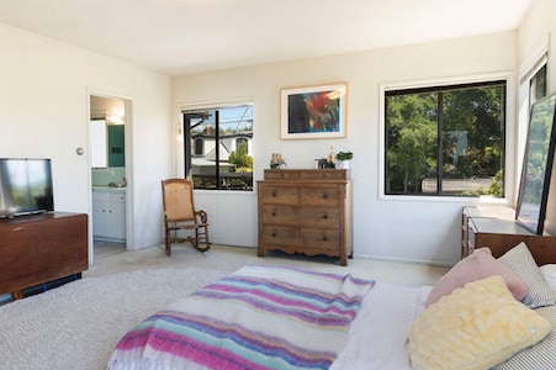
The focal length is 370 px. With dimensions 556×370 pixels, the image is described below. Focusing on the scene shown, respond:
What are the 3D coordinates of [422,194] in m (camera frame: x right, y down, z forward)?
(1.78, 0.11, 4.87)

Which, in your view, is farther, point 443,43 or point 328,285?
point 443,43

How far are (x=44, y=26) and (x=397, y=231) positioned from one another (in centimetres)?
471

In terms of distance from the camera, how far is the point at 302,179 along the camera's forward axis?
190 inches

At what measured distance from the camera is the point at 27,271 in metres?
3.17

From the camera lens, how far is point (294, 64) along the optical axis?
5.21m

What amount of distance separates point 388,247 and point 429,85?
206 cm

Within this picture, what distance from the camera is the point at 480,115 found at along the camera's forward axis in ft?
15.3

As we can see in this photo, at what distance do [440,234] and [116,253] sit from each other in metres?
4.31

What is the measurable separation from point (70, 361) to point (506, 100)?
4.94 meters

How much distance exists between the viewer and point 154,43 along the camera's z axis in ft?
13.9

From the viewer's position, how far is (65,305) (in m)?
3.13

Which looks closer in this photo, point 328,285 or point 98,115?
point 328,285

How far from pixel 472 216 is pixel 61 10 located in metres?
4.32

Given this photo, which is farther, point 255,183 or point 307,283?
point 255,183

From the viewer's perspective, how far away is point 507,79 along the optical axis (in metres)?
4.41

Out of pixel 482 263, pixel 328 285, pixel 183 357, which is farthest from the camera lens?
pixel 328 285

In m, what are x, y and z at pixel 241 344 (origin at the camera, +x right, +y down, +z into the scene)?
(-0.17, 0.70, 1.60)

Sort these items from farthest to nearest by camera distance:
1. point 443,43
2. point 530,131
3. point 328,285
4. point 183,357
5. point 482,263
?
point 443,43 → point 530,131 → point 328,285 → point 482,263 → point 183,357

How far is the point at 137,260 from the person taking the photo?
470 centimetres

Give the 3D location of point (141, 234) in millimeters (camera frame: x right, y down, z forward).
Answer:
(-2085, 757, 5358)

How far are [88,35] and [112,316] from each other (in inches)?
119

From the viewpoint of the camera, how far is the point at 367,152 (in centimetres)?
495
